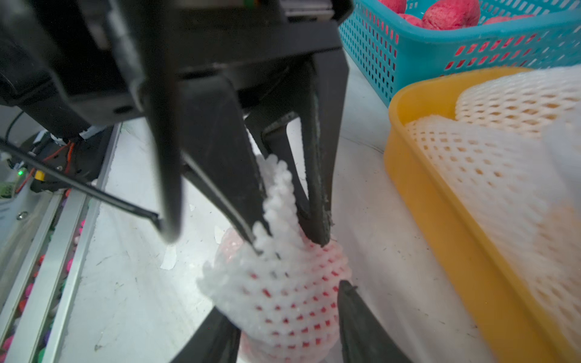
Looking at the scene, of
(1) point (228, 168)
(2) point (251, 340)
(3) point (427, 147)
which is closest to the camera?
(1) point (228, 168)

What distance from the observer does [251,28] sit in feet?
0.197

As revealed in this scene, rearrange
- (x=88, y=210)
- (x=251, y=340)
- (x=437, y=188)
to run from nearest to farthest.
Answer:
1. (x=251, y=340)
2. (x=437, y=188)
3. (x=88, y=210)

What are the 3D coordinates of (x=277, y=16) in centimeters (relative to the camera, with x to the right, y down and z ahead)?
(-0.3, -4.8, 6.5)

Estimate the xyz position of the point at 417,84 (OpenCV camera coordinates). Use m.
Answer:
(0.121, -0.080, 0.188)

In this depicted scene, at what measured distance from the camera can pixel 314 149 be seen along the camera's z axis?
8.1cm

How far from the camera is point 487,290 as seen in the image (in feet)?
0.372

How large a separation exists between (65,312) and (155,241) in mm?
79

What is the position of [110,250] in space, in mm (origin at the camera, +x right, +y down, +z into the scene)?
(-168, 65, 194)

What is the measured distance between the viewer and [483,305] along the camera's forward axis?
0.395ft

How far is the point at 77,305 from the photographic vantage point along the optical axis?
169 mm

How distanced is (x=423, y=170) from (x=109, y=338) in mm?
257

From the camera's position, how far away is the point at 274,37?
6.4 centimetres

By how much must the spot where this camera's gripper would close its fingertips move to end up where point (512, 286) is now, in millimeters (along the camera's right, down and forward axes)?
(105, -3, 0)

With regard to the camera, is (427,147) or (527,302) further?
(427,147)

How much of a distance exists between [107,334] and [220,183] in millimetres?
186

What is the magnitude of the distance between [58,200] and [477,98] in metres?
0.443

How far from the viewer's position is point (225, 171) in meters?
0.062

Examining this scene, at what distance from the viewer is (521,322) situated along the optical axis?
0.319 ft

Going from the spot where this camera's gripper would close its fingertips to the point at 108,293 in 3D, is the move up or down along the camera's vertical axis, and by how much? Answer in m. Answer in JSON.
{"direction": "down", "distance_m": 0.041}

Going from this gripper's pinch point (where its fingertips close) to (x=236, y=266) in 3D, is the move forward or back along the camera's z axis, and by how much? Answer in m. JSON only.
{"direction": "back", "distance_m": 0.023}

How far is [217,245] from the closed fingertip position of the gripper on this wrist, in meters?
0.113

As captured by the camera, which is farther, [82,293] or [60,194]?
[60,194]

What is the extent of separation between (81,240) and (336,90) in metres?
0.276

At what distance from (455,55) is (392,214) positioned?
14.2 cm

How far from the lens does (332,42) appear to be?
0.075 metres

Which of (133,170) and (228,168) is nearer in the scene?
(228,168)
